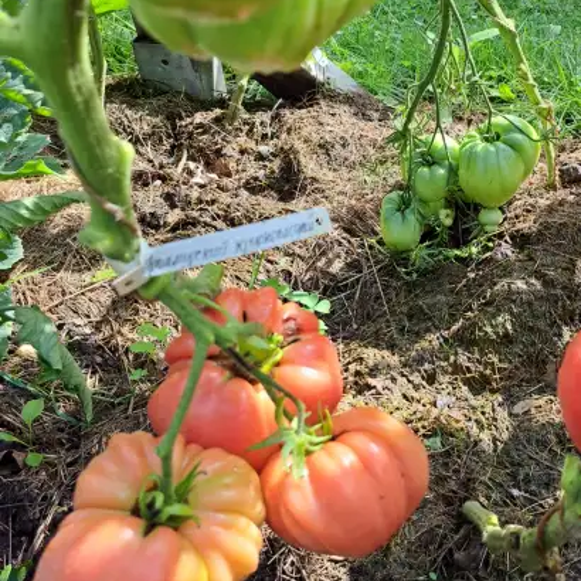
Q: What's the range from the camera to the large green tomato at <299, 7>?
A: 0.497 m
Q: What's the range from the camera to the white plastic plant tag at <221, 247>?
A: 0.628 m
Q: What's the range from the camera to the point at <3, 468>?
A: 0.885 m
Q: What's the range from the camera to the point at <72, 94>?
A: 0.542 m
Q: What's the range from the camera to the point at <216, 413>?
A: 0.715 m
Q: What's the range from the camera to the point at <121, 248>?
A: 0.596 m
